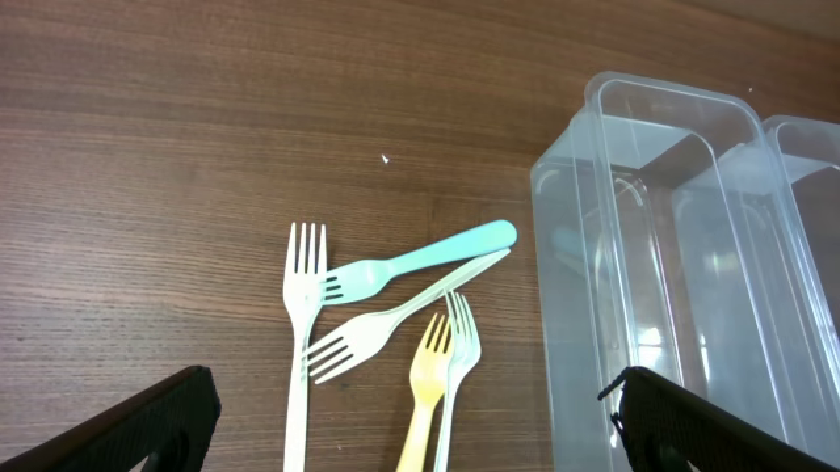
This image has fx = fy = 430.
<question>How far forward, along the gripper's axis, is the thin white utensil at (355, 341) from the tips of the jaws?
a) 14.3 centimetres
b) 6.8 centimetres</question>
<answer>a) 14.3 centimetres</answer>
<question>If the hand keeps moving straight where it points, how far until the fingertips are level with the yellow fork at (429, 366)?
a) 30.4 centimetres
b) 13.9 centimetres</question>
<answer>b) 13.9 centimetres</answer>
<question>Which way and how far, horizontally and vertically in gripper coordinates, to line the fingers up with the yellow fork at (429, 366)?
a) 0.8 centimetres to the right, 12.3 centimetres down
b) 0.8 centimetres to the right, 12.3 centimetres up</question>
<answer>a) 0.8 centimetres to the right, 12.3 centimetres down</answer>
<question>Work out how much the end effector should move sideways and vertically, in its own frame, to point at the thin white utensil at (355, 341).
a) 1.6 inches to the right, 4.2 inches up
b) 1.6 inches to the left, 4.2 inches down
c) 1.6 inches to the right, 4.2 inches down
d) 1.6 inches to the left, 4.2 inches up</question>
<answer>b) 1.6 inches to the left, 4.2 inches down</answer>
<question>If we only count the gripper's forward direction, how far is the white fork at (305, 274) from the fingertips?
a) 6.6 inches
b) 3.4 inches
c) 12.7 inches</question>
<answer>a) 6.6 inches</answer>
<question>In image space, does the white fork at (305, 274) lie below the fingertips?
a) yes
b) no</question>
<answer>b) no</answer>
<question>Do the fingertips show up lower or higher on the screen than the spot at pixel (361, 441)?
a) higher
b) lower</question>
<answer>a) higher</answer>
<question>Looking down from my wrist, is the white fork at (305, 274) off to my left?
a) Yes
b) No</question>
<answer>a) Yes</answer>
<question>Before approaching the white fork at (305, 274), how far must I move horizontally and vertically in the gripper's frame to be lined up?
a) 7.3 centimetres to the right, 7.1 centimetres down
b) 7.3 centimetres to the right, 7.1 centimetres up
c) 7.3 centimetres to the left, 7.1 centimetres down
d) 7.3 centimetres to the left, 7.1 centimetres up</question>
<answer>c) 7.3 centimetres to the left, 7.1 centimetres down</answer>
